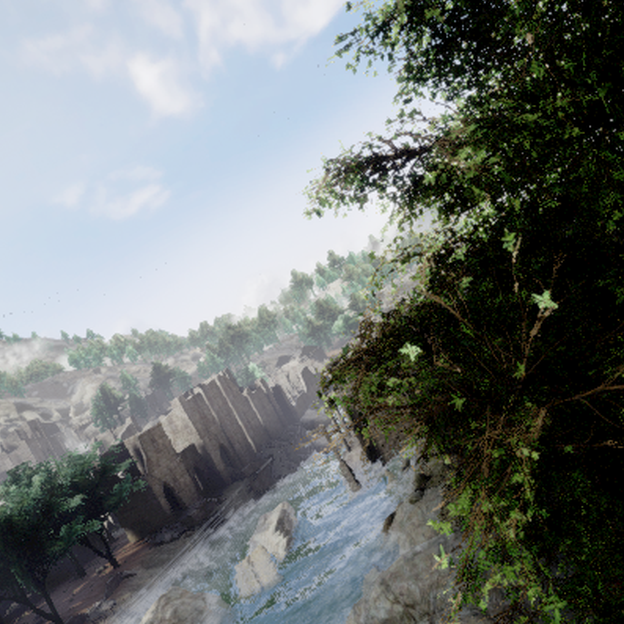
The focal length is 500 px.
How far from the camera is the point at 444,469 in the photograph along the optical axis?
3039cm

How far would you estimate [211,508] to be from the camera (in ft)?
183

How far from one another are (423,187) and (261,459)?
68.1m

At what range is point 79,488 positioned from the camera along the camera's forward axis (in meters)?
47.5

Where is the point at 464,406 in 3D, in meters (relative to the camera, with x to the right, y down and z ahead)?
(1.33, 0.83, 4.26)

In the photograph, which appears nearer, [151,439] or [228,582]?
[228,582]

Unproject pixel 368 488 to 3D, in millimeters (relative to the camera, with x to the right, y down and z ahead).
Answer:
(4564, 13964, 39055)

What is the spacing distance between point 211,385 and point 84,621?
3446cm

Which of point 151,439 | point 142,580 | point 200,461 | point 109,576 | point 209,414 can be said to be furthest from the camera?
point 209,414

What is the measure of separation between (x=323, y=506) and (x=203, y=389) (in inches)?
1224

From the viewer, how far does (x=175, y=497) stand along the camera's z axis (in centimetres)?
5590

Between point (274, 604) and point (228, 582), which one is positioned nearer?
point (274, 604)

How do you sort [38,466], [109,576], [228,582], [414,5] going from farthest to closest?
[38,466] > [109,576] > [228,582] > [414,5]

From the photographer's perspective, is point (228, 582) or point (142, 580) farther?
point (142, 580)

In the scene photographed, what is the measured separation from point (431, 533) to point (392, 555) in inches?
127

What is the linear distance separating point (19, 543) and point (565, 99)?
4532 cm

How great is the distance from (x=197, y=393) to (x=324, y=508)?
31187mm

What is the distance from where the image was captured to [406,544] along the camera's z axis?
24.8 meters

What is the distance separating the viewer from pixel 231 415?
71259 millimetres

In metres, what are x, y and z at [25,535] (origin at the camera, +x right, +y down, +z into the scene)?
(-21.15, 16.74, 38.27)

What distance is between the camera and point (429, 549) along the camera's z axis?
55.8ft

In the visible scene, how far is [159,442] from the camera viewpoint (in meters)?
57.2

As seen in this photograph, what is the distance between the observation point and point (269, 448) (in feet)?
238
